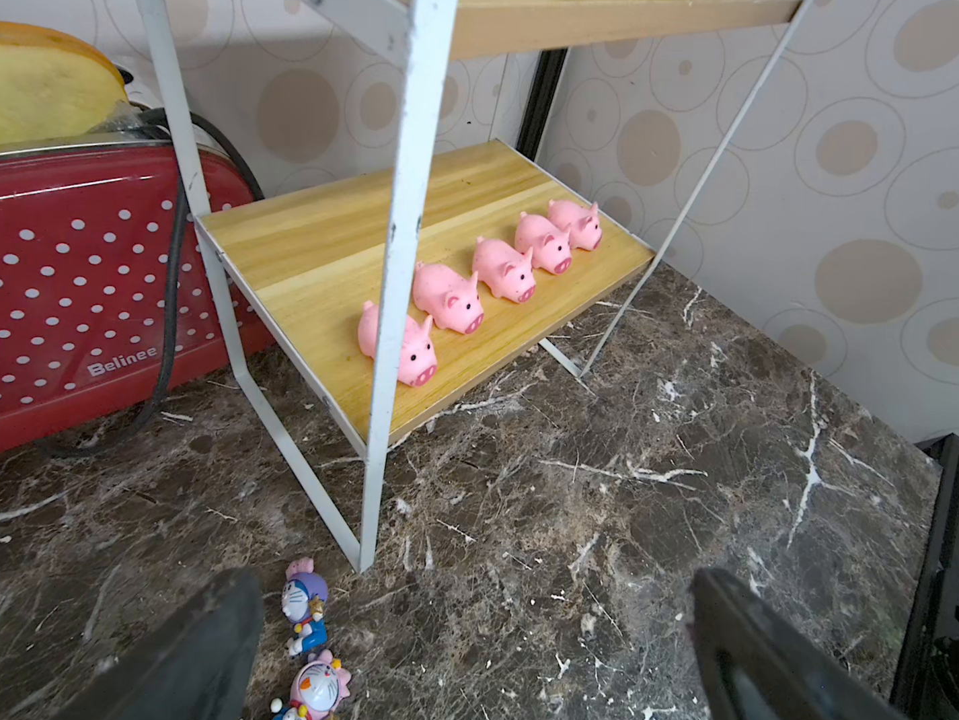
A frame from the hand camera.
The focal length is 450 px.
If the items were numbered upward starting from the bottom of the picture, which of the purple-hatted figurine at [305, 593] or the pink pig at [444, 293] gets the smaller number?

The purple-hatted figurine.

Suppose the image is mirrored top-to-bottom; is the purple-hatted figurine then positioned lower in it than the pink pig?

No.

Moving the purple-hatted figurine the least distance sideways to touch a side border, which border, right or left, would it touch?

Left.

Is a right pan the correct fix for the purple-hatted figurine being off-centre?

No.

